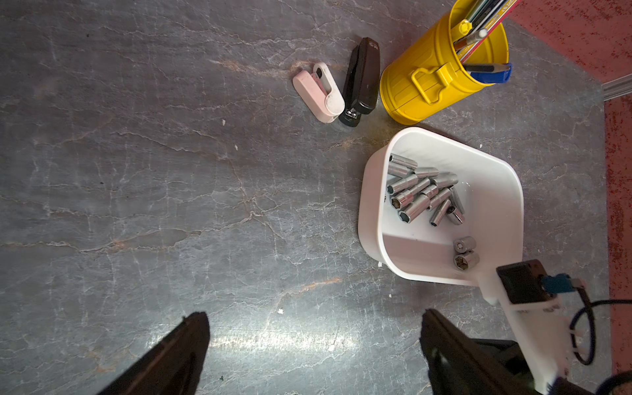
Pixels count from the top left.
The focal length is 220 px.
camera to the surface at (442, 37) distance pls I'd estimate 233 millimeters.
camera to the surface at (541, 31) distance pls I'd estimate 494 millimeters.
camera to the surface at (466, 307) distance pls I'd estimate 355 millimeters.
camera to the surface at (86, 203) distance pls I'd estimate 203 millimeters.
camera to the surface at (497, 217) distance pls I'd estimate 352 millimeters.
